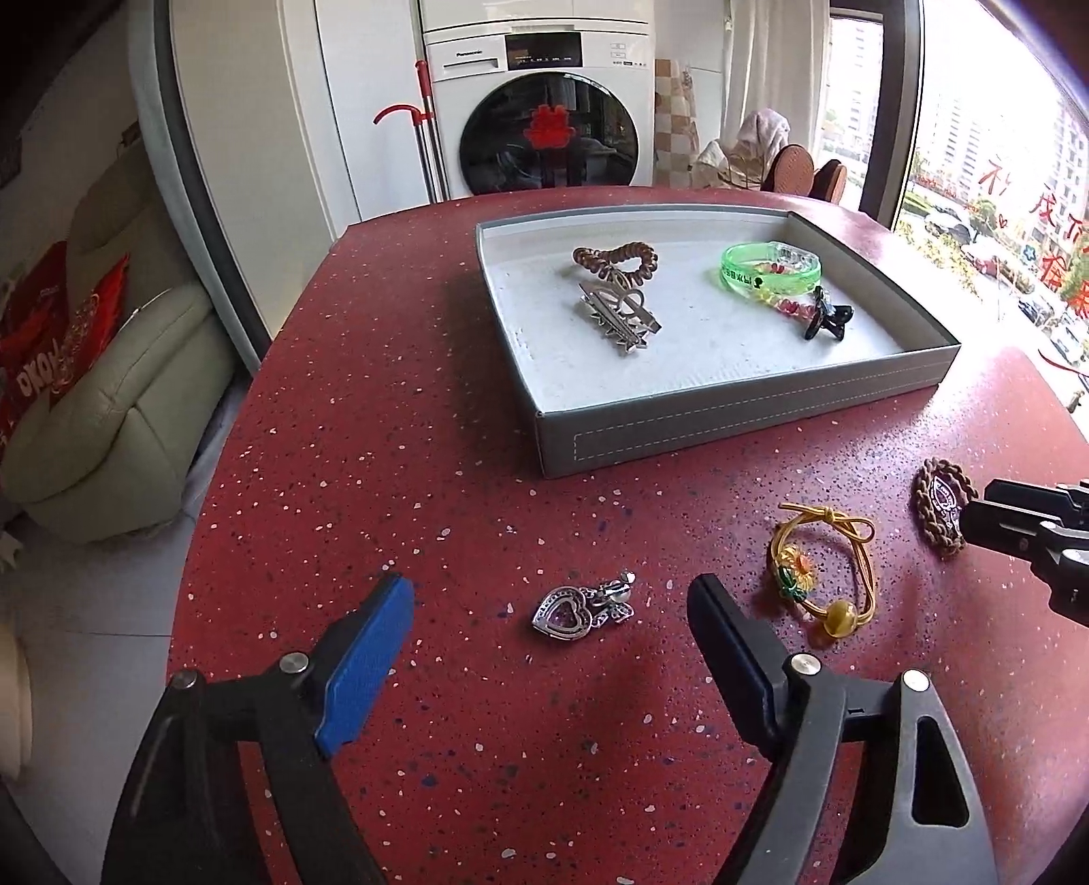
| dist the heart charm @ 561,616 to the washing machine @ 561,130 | 119 cm |
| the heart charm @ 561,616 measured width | 2 cm |
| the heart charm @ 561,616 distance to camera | 13 cm |
